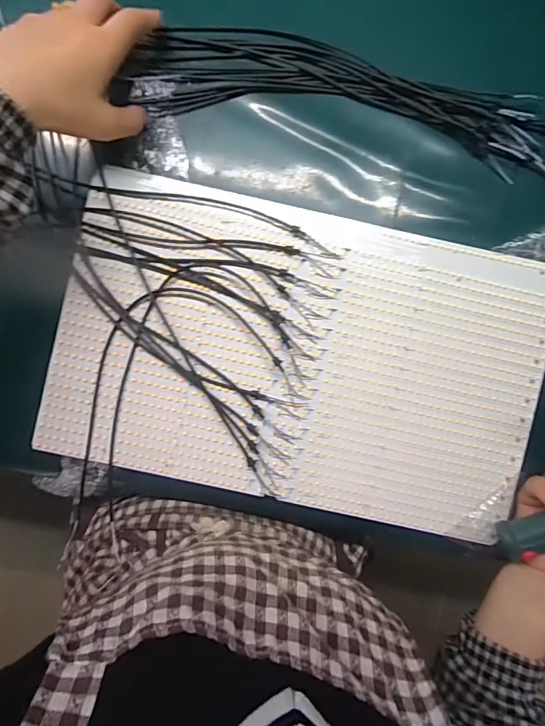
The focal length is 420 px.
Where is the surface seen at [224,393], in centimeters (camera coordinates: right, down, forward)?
(-4.1, 2.6, 36.7)

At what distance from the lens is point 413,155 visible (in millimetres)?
370

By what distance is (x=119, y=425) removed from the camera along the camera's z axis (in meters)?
0.37

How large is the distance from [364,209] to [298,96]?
11.6 cm

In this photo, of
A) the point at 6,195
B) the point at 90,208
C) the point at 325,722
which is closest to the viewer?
the point at 325,722

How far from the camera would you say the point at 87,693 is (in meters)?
0.20

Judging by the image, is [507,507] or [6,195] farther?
[507,507]

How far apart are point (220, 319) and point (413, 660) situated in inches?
11.10

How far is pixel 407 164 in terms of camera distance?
0.37 metres

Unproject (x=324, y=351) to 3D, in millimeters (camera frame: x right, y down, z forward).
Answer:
(46, -10, 365)

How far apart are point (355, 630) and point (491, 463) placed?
189mm

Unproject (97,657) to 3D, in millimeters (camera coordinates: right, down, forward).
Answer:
(-85, 143, 213)

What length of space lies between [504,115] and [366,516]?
1.235 ft

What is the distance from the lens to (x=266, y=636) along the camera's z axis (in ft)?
0.81

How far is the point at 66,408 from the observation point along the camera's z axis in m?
0.37

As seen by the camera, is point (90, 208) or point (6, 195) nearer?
point (6, 195)

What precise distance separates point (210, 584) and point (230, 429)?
0.425 ft

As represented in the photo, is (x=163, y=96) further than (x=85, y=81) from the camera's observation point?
Yes

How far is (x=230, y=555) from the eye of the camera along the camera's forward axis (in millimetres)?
291

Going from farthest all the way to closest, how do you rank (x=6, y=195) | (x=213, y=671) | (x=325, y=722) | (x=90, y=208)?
(x=90, y=208) → (x=213, y=671) → (x=6, y=195) → (x=325, y=722)

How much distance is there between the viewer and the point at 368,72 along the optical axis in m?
0.36

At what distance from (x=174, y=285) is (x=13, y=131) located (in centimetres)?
14.7

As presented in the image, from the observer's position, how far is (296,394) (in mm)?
365
